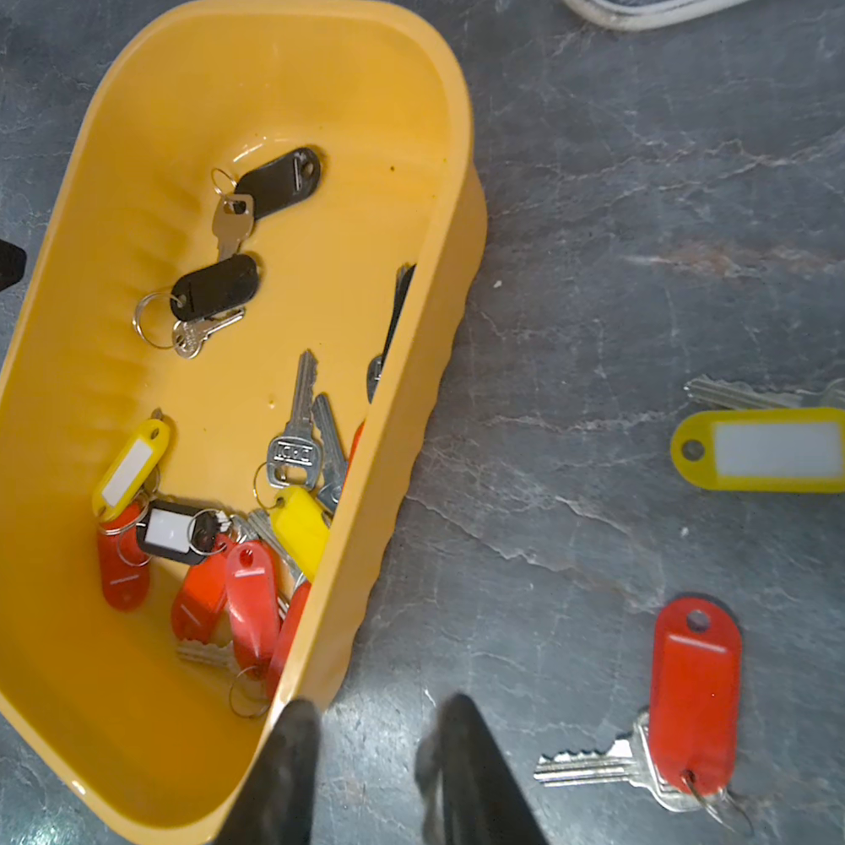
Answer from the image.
(1) Would a small move of the gripper to the camera's right take it farther from the yellow-tagged key seen at 785,447?
Solution: No.
(2) Splitting the photo down the middle, which half would be safe to throw away if the red-tagged key seen at 695,634 is needed, right or left?
Solution: Left.
(3) If the camera pans steadily, which direction, right or left, makes the red-tagged key seen at 695,634 drop out of view soonest?
Solution: Left.
(4) Moving the yellow storage box seen at 245,78 which way, left or right, would make it less off-centre in the picture?
Solution: Right.
(5) Which answer, right or left, is the true side of the gripper where the yellow-tagged key seen at 785,447 sits in the camera view?
Solution: Right.
